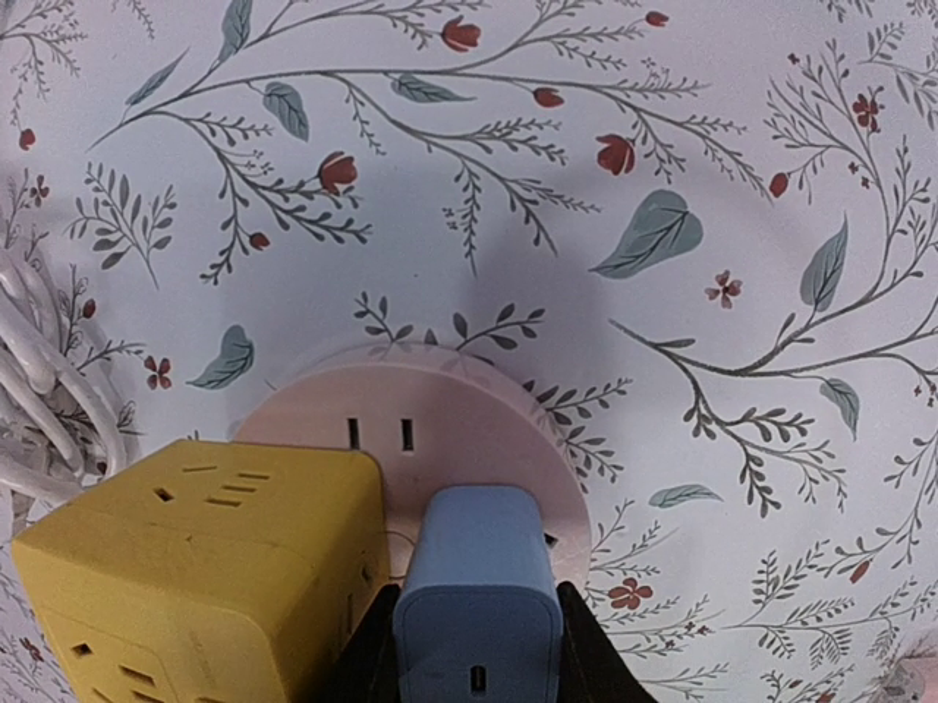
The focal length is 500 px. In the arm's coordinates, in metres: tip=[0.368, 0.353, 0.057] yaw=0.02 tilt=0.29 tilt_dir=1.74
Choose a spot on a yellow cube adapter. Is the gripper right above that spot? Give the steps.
Yellow cube adapter: at (198, 564)
Where the gripper would land: (477, 606)
Gap right in the image ≈ -0.040 m
Gap up in the image ≈ 0.025 m
Image right, in the arm's axes = (cos(yaw), sin(yaw)) = (cos(0.02), sin(0.02)) = (1.000, 0.020)
Image up, in the arm's axes = (-sin(yaw), cos(yaw)) = (-0.020, 1.000)
Move = gap right × image right + gap up × image up = -0.040 × (1.000, 0.020) + 0.025 × (-0.020, 1.000) = (-0.041, 0.024) m
Goal = tip + move = (0.368, 0.353) + (-0.041, 0.024) = (0.327, 0.377) m
Distance to move = √((-0.041)² + 0.024²) = 0.048 m
Lined up (within 0.02 m)? 0.048 ≥ 0.02, so no
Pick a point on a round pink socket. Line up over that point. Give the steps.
Round pink socket: at (440, 418)
Where the gripper would land: (477, 606)
Gap right in the image ≈ -0.008 m
Gap up in the image ≈ 0.034 m
Image right, in the arm's axes = (cos(yaw), sin(yaw)) = (cos(0.02), sin(0.02)) = (1.000, 0.020)
Image up, in the arm's axes = (-sin(yaw), cos(yaw)) = (-0.020, 1.000)
Move = gap right × image right + gap up × image up = -0.008 × (1.000, 0.020) + 0.034 × (-0.020, 1.000) = (-0.009, 0.034) m
Goal = tip + move = (0.368, 0.353) + (-0.009, 0.034) = (0.359, 0.387) m
Distance to move = √((-0.009)² + 0.034²) = 0.035 m
Lined up before moving (within 0.02 m)? 0.035 ≥ 0.02, so no
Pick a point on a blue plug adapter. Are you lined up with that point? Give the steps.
Blue plug adapter: at (478, 601)
Where the gripper would land: (477, 606)
Gap right in the image ≈ 0.001 m
Gap up in the image ≈ 0.017 m
Image right, in the arm's axes = (cos(yaw), sin(yaw)) = (cos(0.02), sin(0.02)) = (1.000, 0.020)
Image up, in the arm's axes = (-sin(yaw), cos(yaw)) = (-0.020, 1.000)
Move = gap right × image right + gap up × image up = 0.001 × (1.000, 0.020) + 0.017 × (-0.020, 1.000) = (0.001, 0.017) m
Goal = tip + move = (0.368, 0.353) + (0.001, 0.017) = (0.369, 0.370) m
Distance to move = √(0.001² + 0.017²) = 0.017 m
Lined up (within 0.02 m)? 0.017 < 0.02, so yes
